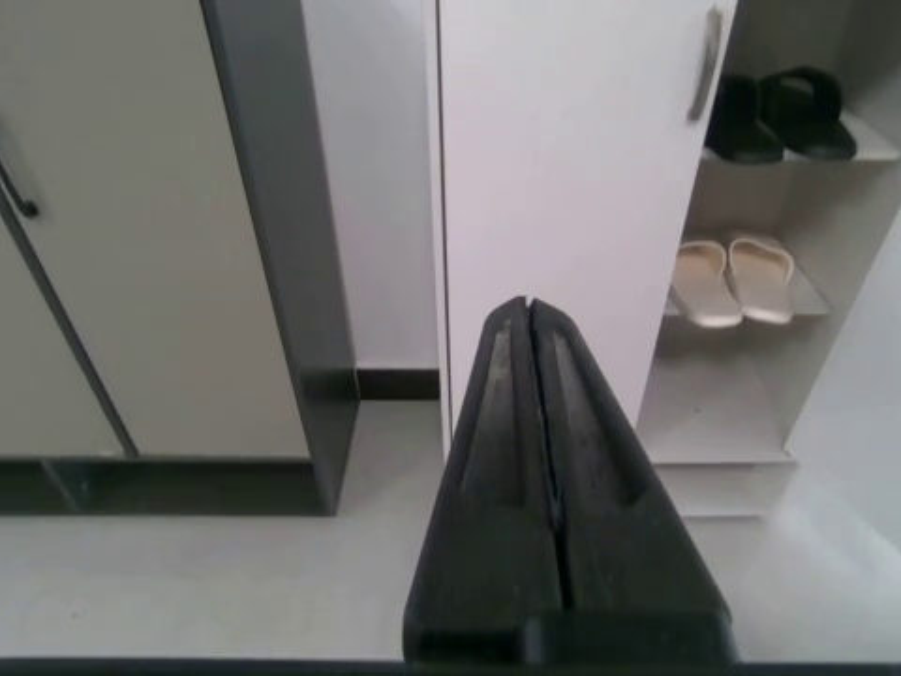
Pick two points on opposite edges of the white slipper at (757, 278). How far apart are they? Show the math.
True size ≈ 7.6 cm
Edges: (731, 278), (789, 278)
Size in the image = 789 - 731 = 58 px
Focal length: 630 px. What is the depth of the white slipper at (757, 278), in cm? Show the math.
Depth = focal length · true size / size in the image = 630 · 7.6 / 58 = 82.6 cm
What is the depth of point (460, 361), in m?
0.733
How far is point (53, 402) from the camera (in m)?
0.799
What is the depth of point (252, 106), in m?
0.587
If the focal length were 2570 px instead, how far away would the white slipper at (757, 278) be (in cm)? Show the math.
Depth = focal length · true size / size in the image = 2570 · 7.6 / 58 = 336.8 cm
